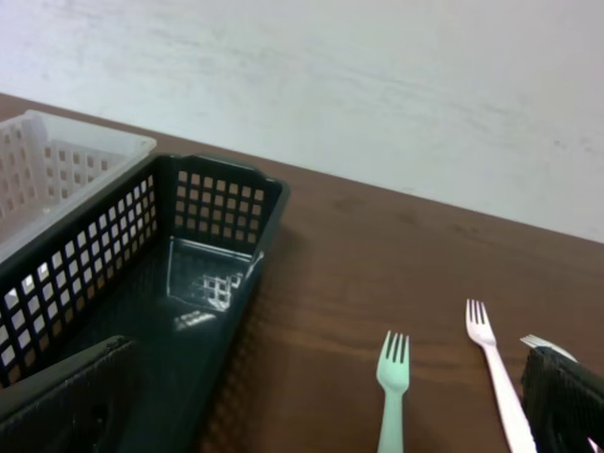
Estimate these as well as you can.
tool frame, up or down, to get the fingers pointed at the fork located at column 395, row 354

To aim directly at the fork located at column 395, row 354, the end effector must shift, in its own frame, down.

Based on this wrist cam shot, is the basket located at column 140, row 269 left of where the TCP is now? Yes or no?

yes

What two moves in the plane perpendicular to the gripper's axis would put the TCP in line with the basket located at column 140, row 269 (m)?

It's 0.164 metres to the left and 0.110 metres down in the gripper's frame.

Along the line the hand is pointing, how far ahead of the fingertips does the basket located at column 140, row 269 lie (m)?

0.231 metres from the fingertips.

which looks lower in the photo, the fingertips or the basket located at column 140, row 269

In the photo, the fingertips appear lower than the basket located at column 140, row 269.

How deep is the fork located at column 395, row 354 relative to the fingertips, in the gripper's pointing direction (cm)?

18.9 centimetres in the pointing direction.

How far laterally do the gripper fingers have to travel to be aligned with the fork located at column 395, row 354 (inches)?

Maybe 2.1 inches to the right.

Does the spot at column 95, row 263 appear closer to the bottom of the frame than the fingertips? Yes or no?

No.

